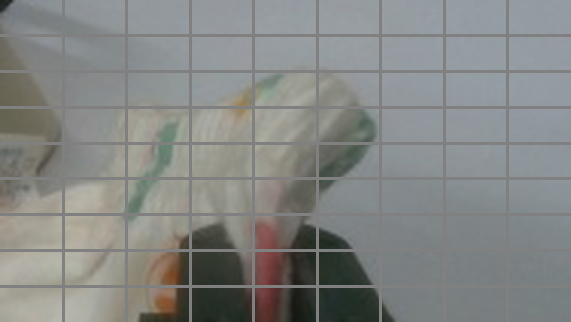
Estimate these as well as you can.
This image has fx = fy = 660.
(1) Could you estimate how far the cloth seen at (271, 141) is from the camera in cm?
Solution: Roughly 9.8 centimeters from the viewpoint.
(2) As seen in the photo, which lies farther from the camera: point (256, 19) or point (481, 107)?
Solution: Point (256, 19) is more distant.
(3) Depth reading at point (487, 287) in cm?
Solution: It's about 24.1 centimeters away.
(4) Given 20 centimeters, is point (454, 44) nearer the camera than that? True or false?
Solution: false
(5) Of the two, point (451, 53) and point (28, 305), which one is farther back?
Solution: My answer is point (451, 53).
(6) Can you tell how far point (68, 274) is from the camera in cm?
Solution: The depth is 13.6 centimeters.
